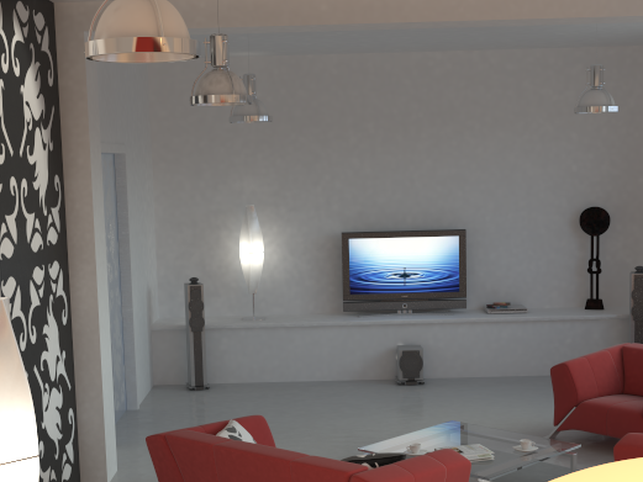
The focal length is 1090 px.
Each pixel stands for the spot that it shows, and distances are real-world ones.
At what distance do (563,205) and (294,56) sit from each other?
339 centimetres

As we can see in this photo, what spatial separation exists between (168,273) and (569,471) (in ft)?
18.5

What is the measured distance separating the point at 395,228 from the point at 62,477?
5.70 meters

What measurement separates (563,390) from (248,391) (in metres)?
3.67

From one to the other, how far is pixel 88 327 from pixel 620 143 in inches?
265

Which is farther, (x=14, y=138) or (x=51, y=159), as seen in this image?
(x=51, y=159)

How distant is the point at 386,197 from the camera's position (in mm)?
12180

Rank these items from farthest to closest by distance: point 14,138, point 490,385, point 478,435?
point 490,385 → point 478,435 → point 14,138

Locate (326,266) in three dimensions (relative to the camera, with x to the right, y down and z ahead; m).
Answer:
(0.05, 0.29, 12.23)

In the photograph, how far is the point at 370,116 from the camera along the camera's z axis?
12.1 m

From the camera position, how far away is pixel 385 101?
12.1 metres

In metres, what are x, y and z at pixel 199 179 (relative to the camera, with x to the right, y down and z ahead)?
(-1.35, -0.68, 12.16)

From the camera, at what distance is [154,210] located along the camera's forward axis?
12175 mm

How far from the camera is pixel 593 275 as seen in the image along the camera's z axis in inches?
474

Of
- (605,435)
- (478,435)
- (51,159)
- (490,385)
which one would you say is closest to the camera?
(51,159)

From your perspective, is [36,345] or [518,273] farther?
[518,273]

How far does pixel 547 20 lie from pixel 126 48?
5.06 meters

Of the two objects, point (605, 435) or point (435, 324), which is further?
point (435, 324)

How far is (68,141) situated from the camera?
7.84 meters

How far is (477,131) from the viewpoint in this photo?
39.8 ft

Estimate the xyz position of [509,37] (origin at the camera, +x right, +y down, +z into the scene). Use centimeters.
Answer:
(183, -199, 1087)

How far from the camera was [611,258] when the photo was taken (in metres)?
12.2

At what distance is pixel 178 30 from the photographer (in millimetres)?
3559
